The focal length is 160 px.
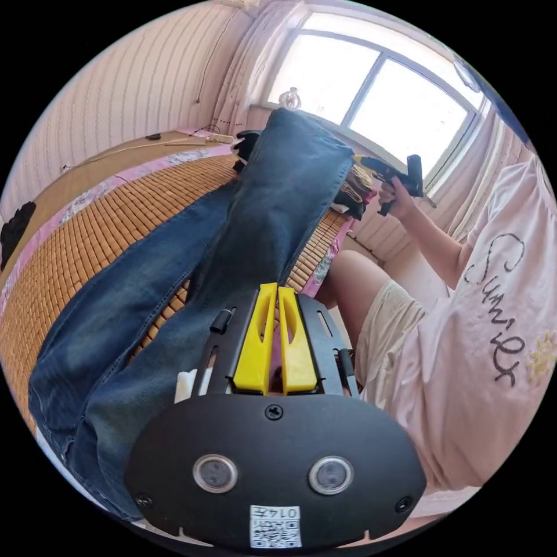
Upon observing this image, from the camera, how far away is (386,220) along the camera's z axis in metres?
1.46

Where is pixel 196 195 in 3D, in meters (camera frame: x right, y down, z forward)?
(-0.310, -0.332, 0.510)

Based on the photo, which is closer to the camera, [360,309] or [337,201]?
[360,309]

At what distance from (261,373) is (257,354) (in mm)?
10

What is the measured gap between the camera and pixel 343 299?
1.551 feet

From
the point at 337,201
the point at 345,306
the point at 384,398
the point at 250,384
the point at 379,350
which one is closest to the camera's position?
the point at 250,384

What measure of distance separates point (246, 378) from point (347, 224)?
0.82m

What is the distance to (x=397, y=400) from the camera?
0.614 ft

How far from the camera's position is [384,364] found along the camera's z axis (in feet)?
0.84

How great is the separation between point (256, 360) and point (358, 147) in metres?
1.87

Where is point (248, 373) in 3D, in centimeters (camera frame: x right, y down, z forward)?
(-1.4, 3.8, 6.3)

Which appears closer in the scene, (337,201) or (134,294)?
(134,294)

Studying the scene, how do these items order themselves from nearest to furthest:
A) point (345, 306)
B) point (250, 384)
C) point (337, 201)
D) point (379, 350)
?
point (250, 384)
point (379, 350)
point (345, 306)
point (337, 201)

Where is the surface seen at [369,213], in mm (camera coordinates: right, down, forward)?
(953, -753, 1500)

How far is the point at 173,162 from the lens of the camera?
615 mm

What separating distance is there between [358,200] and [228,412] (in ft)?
2.71

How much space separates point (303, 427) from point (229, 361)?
42mm

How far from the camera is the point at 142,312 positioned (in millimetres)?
256

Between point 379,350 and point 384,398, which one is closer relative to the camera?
point 384,398

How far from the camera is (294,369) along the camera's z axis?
6.6 centimetres

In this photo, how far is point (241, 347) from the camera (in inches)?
2.91

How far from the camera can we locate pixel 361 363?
34.1cm

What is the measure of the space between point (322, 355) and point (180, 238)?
0.46 meters
